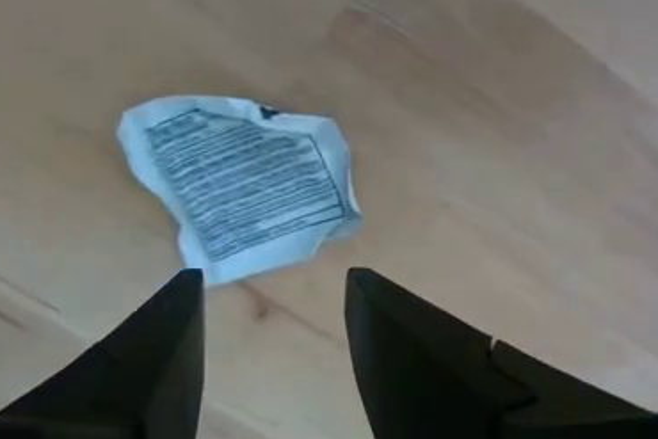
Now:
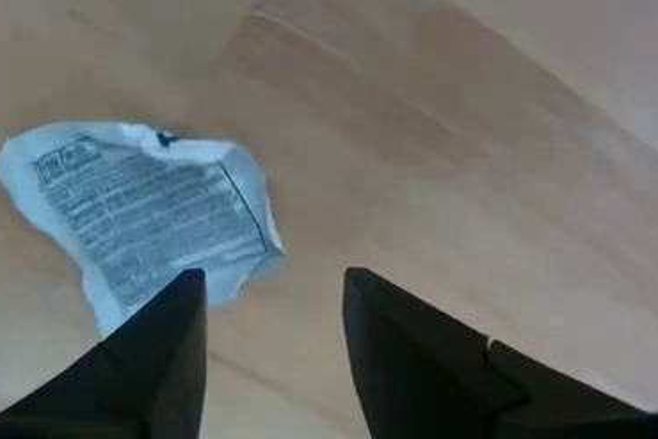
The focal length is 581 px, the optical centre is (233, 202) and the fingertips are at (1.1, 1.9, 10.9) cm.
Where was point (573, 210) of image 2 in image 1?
[616, 186]
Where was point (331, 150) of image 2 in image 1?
[408, 126]
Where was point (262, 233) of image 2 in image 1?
[341, 199]
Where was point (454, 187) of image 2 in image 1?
[510, 163]
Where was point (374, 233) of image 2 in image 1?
[439, 199]
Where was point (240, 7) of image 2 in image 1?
[338, 1]
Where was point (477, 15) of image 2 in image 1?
[546, 15]
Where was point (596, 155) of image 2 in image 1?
[640, 139]
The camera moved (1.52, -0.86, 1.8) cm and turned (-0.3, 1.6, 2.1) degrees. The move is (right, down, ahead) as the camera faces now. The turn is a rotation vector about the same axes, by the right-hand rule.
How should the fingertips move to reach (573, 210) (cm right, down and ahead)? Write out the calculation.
Same point in image 1: (616, 186)
Lens distortion: small
Without the rotation = (616, 186) rotated by (0.3, -1.6, -2.1) degrees = (592, 170)
Disparity in y = 170 - 210 = -40 px
Pixels from centre = 170 - 202 = -32 px
Depth = (focal length × move down - pixels from centre × move ahead) / disparity = (581 × (-0.86) - (-32) × 1.8) / (-40) = (-499.66 - (-57.6)) / (-40) = -442.06 / (-40) = 11.1 cm
Right of the camera = (x - centre x) × depth / focal length = (573 - 233) × 11.1 / 581 = 6.5 cm
Down from the camera = (y - centre y) × depth / focal length = (210 - 202) × 11.1 / 581 = 0.2 cm
From the fingertips = (right, down, depth) - fingertips = (6.5, 0.2, 11.1) - (1.1, 1.9, 10.9) = (5.4, -1.7, 0.2) cm
Between the fingers? no
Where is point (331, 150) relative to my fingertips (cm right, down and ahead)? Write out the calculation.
Same point in image 1: (408, 126)
Lens distortion: small
Without the rotation = (408, 126) rotated by (0.3, -1.6, -2.1) degrees = (388, 117)
Disparity in x = 388 - 331 = 57 px
Pixels from centre = 388 - 233 = 155 px
Depth = (focal length × move right - pixels from centre × move ahead) / disparity = (581 × 1.52 - 155 × 1.8) / 57 = (883.12 - 279) / 57 = 604.12 / 57 = 10.6 cm
Right of the camera = (x - centre x) × depth / focal length = (331 - 233) × 10.6 / 581 = 1.8 cm
Down from the camera = (y - centre y) × depth / focal length = (150 - 202) × 10.6 / 581 = -0.9 cm
From the fingertips = (right, down, depth) - fingertips = (1.8, -0.9, 10.6) - (1.1, 1.9, 10.9) = (0.7, -2.8, -0.3) cm
Between the fingers? no
